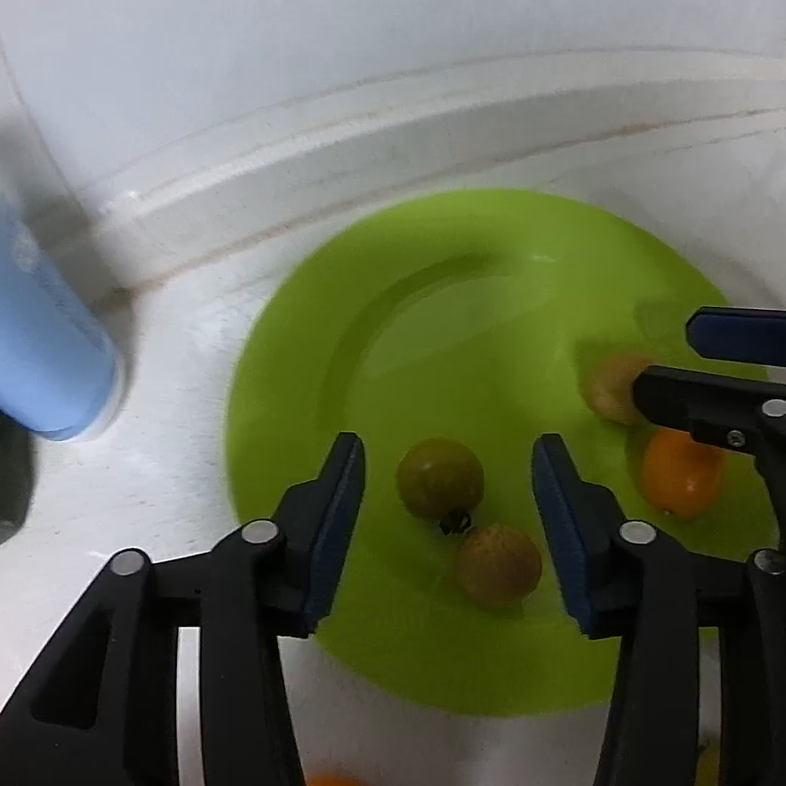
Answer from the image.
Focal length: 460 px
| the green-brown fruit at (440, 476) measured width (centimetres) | 3 |
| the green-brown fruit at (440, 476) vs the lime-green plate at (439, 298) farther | lime-green plate |
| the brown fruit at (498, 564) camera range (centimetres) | 12 |
